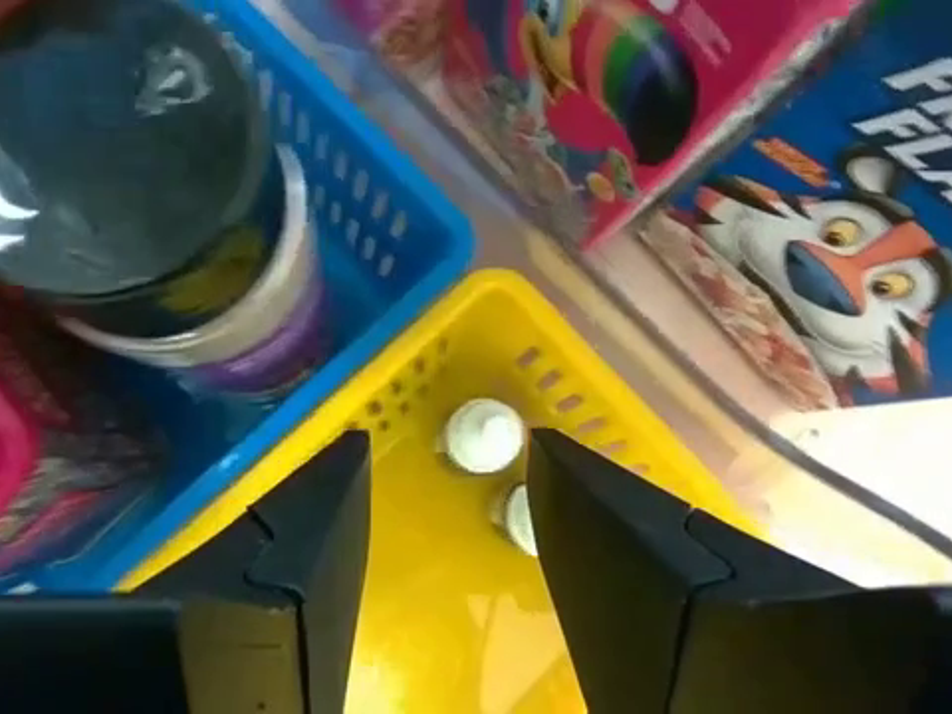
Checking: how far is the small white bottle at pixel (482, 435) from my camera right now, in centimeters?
Depth: 14.4 cm.

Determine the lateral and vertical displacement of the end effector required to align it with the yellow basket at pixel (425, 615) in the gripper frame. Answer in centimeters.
Move 0.4 cm to the left and 7.4 cm down.

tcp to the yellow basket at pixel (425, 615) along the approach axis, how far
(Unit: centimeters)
Approx. 4.5 cm.

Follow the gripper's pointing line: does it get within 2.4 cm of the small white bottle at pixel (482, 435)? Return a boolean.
true

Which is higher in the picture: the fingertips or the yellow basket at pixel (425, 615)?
The fingertips are higher in the picture.

